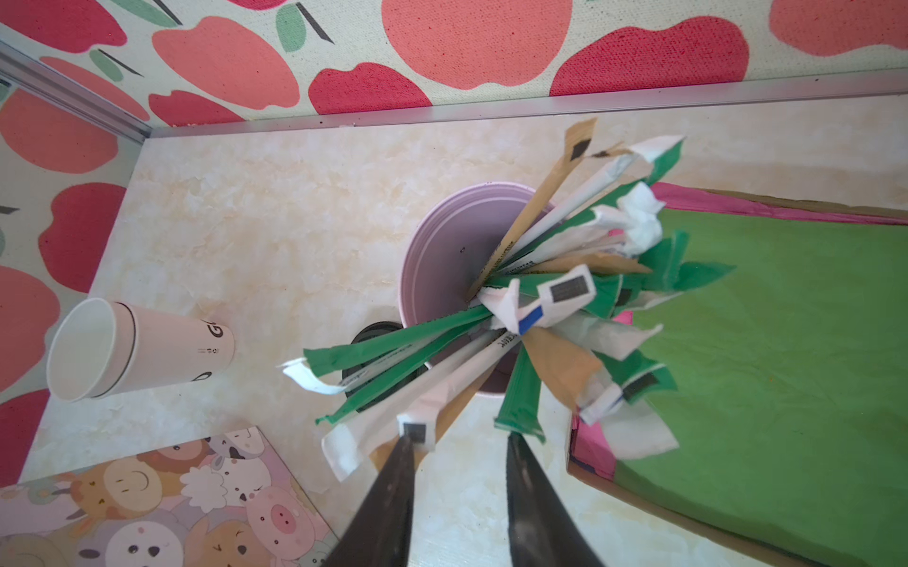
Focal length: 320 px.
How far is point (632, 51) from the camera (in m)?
0.296
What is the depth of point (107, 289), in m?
0.498
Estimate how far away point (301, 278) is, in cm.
39.6
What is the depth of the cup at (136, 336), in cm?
30.1
